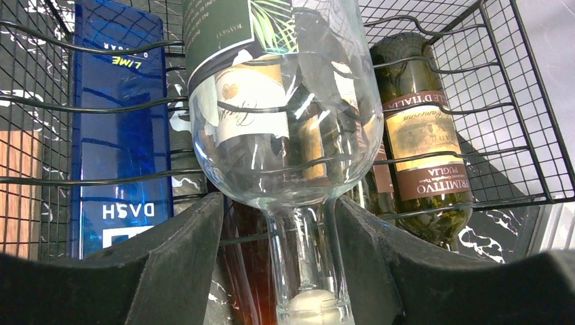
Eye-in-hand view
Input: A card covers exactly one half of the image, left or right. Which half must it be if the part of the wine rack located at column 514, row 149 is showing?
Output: left
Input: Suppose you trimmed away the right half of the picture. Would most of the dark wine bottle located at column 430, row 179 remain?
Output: no
